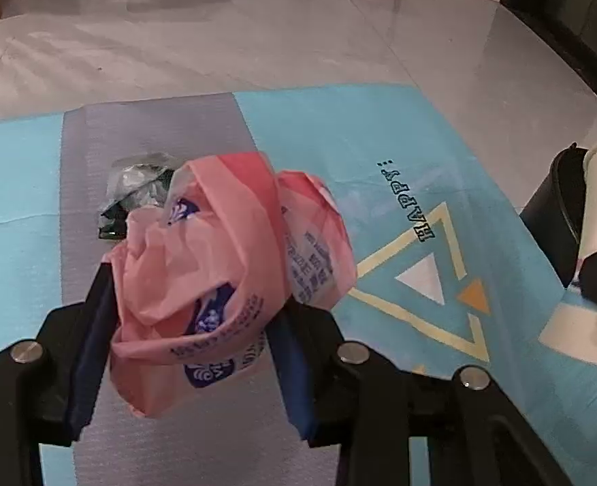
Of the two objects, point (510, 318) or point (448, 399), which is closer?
point (448, 399)

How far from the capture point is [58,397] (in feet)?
0.212

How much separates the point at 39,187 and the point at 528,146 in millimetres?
1242

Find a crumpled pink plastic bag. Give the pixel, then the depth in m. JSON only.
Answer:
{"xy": [226, 256], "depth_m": 0.090}

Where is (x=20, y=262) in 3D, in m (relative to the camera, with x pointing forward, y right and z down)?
(0.247, -0.190, 0.020)

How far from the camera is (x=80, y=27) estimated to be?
3.336 feet

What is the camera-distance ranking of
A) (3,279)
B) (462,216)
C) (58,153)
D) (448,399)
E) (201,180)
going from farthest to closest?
(462,216), (58,153), (3,279), (201,180), (448,399)

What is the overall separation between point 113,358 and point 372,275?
0.797 ft

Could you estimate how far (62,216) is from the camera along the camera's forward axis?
0.275 meters

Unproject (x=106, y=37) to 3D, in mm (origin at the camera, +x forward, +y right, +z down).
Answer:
(1005, -535, -588)

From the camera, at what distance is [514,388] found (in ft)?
0.928

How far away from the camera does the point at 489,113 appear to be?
1.150 metres

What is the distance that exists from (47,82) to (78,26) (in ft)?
1.046

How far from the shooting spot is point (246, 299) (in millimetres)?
87

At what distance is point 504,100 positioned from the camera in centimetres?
123.3

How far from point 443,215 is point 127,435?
0.990 feet

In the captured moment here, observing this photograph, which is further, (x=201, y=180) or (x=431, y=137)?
(x=431, y=137)

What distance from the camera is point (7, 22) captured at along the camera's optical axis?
98.2 cm
